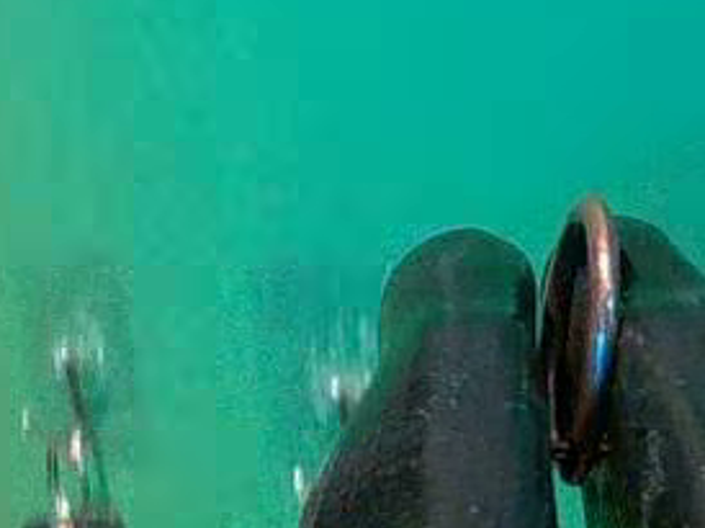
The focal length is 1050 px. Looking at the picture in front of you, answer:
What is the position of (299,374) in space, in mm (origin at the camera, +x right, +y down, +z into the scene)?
(-10, 21, 205)

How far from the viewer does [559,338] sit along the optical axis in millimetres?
83

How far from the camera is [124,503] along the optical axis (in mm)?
262

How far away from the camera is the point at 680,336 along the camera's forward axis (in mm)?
74

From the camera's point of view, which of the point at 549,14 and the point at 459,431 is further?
the point at 549,14

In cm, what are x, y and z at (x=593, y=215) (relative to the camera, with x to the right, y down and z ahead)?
(2.1, -0.4, 8.7)

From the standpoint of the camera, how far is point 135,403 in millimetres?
250

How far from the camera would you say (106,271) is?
0.812 ft

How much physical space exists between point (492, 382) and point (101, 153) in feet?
0.606

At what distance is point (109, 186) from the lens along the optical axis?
241 millimetres

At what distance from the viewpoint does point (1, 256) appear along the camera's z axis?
284 millimetres

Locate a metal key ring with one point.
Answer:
(582, 315)

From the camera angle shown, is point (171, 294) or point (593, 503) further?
point (171, 294)

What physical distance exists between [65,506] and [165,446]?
5.6 cm

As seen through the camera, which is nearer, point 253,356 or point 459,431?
point 459,431

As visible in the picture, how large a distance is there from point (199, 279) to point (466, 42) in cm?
8.9

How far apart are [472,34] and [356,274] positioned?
5.1 centimetres

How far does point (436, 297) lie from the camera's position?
8.1cm
